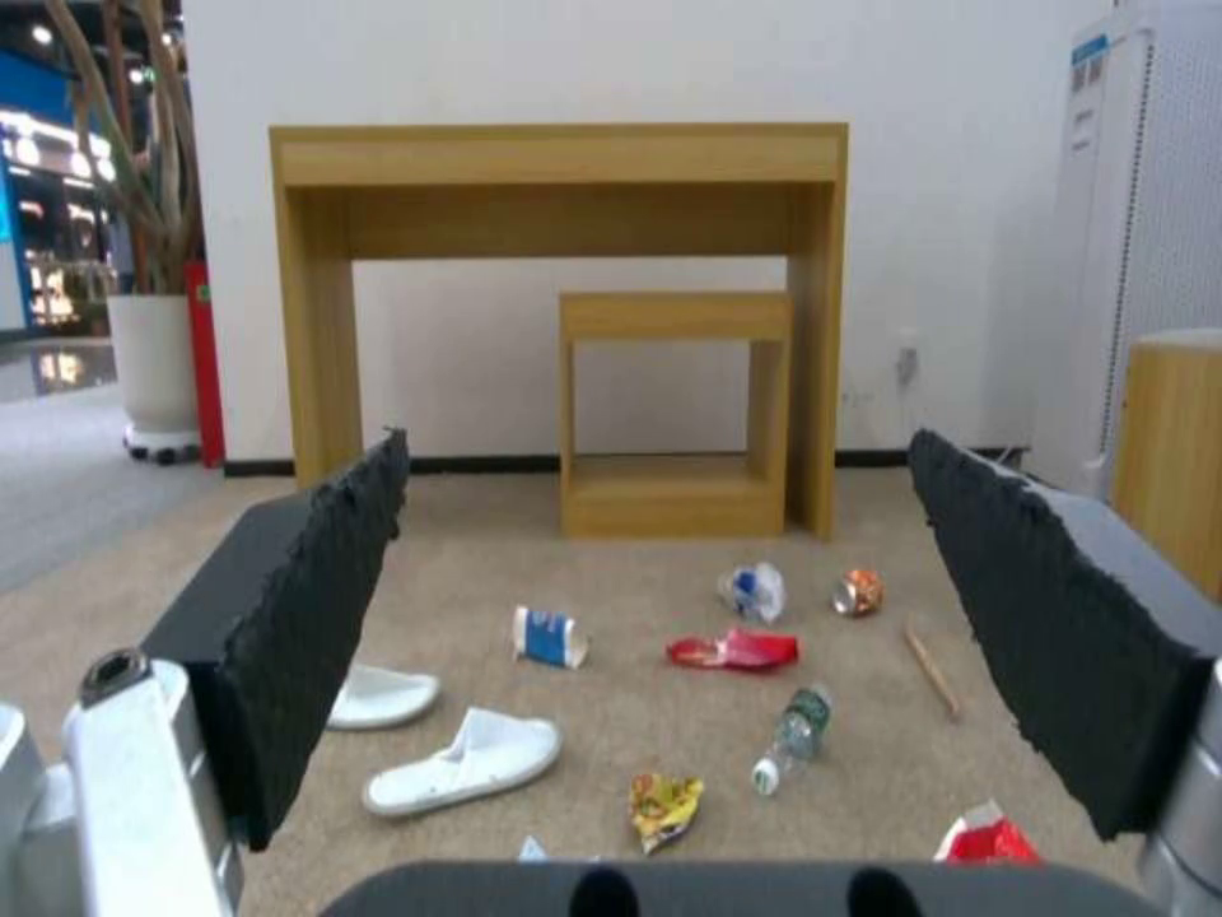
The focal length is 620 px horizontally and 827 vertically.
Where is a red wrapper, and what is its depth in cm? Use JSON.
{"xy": [758, 651], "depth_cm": 105.2}
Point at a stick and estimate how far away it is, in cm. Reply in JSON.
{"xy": [931, 670], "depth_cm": 103.2}
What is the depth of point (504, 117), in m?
2.016
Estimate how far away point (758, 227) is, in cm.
180.2
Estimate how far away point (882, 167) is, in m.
2.072
